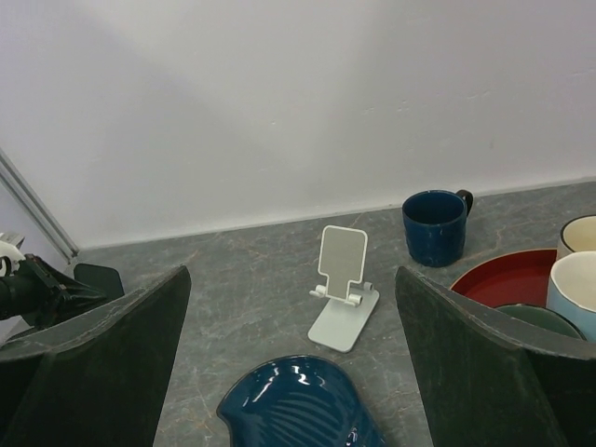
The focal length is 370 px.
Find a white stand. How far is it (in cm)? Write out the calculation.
Location: (338, 326)
Opposite edges: (333, 349), (358, 230)
Span in pixels = √((358 − 333)² + (349 − 230)²) = 122 px
Actual span ≈ 15.8 cm
Depth = focal length × actual span / span in pixels = 370 × 15.8 / 122 = 47.9 cm
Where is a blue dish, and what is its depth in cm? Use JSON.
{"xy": [296, 400], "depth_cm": 41.8}
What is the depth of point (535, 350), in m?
0.07
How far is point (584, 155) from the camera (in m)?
0.62
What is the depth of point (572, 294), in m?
0.33
